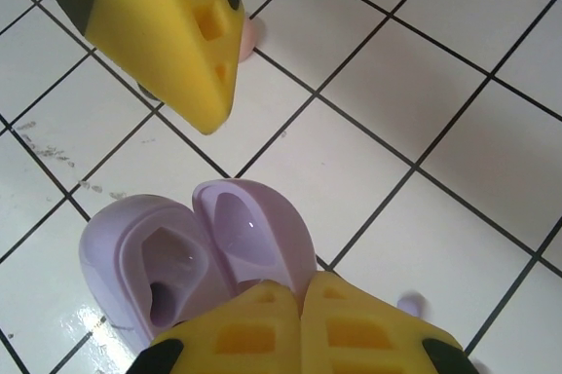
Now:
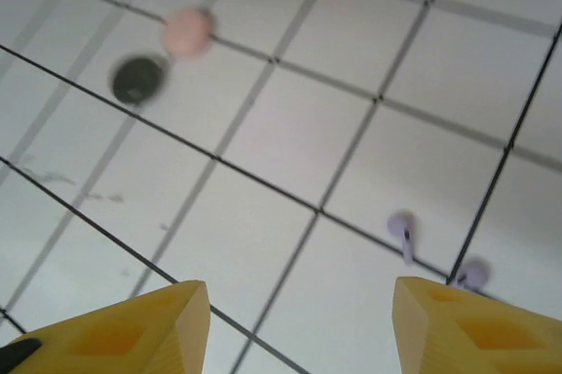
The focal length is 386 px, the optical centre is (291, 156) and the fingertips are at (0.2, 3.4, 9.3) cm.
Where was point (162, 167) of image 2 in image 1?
[172, 175]
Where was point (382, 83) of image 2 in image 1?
[424, 151]
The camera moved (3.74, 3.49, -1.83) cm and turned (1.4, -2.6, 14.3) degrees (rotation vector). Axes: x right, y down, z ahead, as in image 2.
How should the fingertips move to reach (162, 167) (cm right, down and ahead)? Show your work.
In image 1: (172, 175)
Lens distortion: small
Corrected for the turn = (172, 175) rotated by (-1.4, 2.6, -14.3) degrees = (200, 210)
Parallax in y = 210 - 167 = 43 px
Pixels from centre = 210 - 156 = 54 px
Depth = (focal length × move down - pixels from centre × move ahead) / parallax = (386 × 3.49 - 54 × (-1.83)) / 43 = (1347.14 - (-98.82)) / 43 = 1445.96 / 43 = 33.6 cm
Right of the camera = (x - centre x) × depth / focal length = (162 - 291) × 33.6 / 386 = -11.2 cm
Down from the camera = (y - centre y) × depth / focal length = (167 - 156) × 33.6 / 386 = 1.0 cm
Offset = (right, down, depth) - fingertips = (-11.2, 1.0, 33.6) - (0.2, 3.4, 9.3) = (-11.4, -2.4, 24.3) cm
Is that point where the fingertips would close? no
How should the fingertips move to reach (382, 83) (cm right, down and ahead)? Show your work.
In image 1: (424, 151)
Lens distortion: small
Corrected for the turn = (424, 151) rotated by (-1.4, 2.6, -14.3) degrees = (439, 125)
Parallax in x = 439 - 382 = 57 px
Pixels from centre = 439 - 291 = 148 px
Depth = (focal length × move right - pixels from centre × move ahead) / parallax = (386 × 3.74 - 148 × (-1.83)) / 57 = (1443.64 - (-270.84)) / 57 = 1714.48 / 57 = 30.1 cm
Right of the camera = (x - centre x) × depth / focal length = (382 - 291) × 30.1 / 386 = 7.1 cm
Down from the camera = (y - centre y) × depth / focal length = (83 - 156) × 30.1 / 386 = -5.7 cm
Offset = (right, down, depth) - fingertips = (7.1, -5.7, 30.1) - (0.2, 3.4, 9.3) = (6.9, -9.1, 20.8) cm
Is that point where the fingertips would close? no
